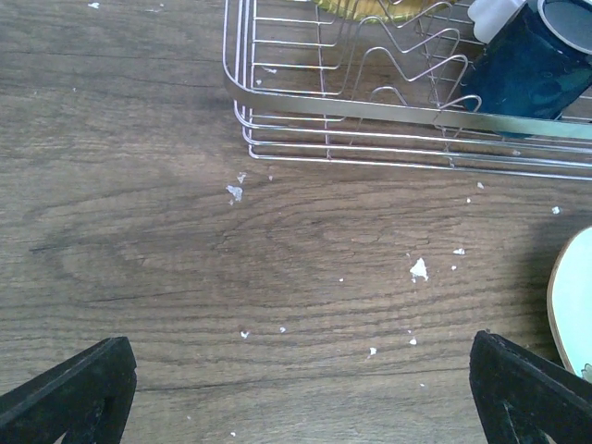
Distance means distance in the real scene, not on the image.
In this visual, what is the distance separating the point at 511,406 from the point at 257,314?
0.20 meters

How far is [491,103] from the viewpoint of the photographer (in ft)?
1.04

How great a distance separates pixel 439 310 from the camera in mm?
286

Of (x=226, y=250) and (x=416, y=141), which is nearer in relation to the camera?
(x=226, y=250)

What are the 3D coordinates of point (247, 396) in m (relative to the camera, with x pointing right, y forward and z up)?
(-0.035, 0.242, -0.115)

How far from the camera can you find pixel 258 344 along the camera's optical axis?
25.6 centimetres

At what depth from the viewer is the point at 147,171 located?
294mm

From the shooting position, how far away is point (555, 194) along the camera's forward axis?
0.35 meters

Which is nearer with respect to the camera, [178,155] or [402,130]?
[178,155]

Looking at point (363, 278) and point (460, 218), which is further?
point (460, 218)

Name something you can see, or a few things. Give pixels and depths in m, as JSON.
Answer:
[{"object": "dish rack", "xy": [370, 109], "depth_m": 0.220}]

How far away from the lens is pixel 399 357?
10.53 inches

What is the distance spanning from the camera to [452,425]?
10.02 inches

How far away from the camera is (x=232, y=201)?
29.6 centimetres

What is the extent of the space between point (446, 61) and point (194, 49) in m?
0.27

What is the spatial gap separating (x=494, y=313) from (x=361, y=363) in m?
0.12

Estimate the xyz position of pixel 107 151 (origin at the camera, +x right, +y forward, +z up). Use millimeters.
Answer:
(-158, 296, 61)

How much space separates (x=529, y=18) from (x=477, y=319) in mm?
233
